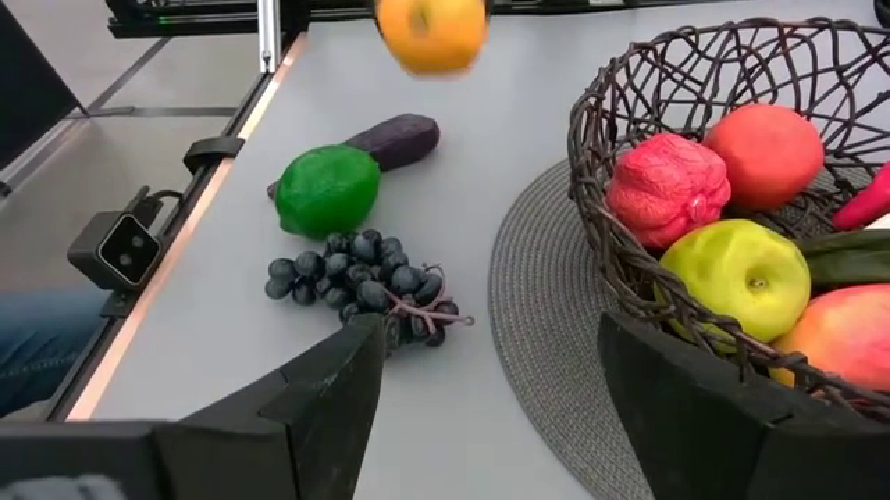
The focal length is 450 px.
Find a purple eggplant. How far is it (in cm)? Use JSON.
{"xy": [397, 136], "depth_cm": 39.5}
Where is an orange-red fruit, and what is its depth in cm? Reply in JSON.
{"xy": [764, 153], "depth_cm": 30.4}
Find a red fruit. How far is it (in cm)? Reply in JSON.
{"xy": [673, 188], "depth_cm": 27.5}
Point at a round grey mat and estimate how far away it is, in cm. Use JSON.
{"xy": [536, 300], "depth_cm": 31.5}
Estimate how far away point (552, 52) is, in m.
0.515
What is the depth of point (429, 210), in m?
0.377
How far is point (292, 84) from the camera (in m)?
0.518
